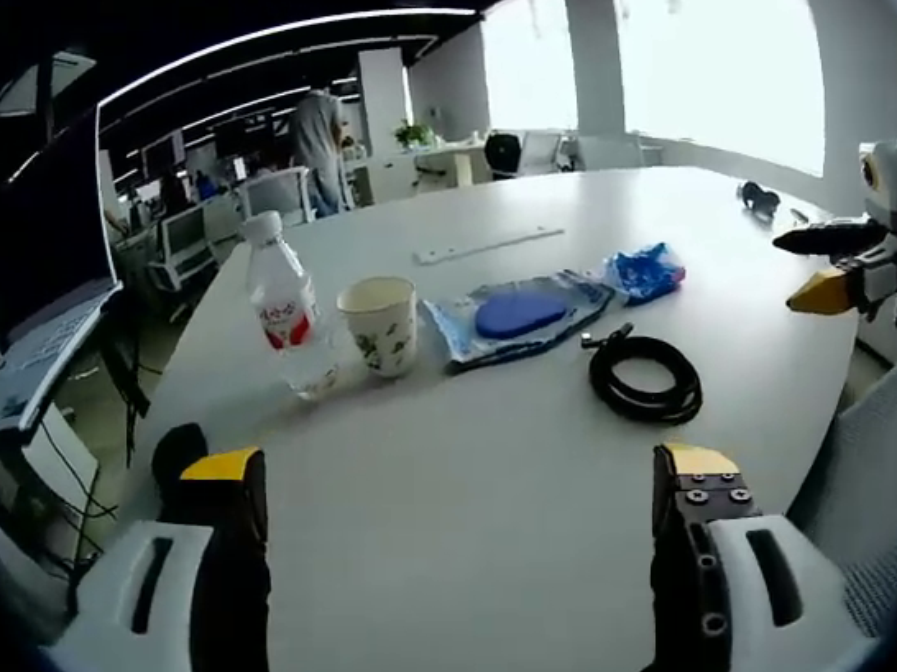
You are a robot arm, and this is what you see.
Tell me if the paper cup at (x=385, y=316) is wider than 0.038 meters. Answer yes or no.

yes

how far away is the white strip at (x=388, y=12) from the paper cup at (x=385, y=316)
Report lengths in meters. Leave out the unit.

4.555

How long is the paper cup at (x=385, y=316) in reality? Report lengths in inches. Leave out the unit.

3.7

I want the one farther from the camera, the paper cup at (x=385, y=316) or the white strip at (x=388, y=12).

white strip

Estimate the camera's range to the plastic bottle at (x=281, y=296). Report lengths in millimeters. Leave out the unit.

263

